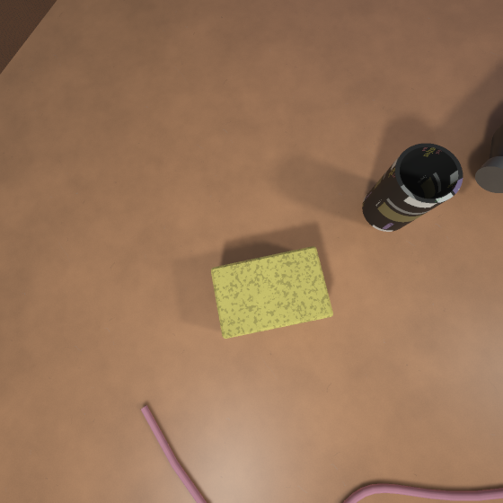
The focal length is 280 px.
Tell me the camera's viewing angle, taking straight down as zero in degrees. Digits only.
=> 12
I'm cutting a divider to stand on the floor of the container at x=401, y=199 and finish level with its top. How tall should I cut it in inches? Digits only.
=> 2.7
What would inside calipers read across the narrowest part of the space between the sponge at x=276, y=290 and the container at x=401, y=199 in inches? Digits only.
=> 2.6
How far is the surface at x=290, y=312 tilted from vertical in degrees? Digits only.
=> 90
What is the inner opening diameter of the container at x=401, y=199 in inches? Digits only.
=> 1.6
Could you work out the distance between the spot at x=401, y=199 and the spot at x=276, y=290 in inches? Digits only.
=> 4.6
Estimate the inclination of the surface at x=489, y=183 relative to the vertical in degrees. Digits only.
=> 0
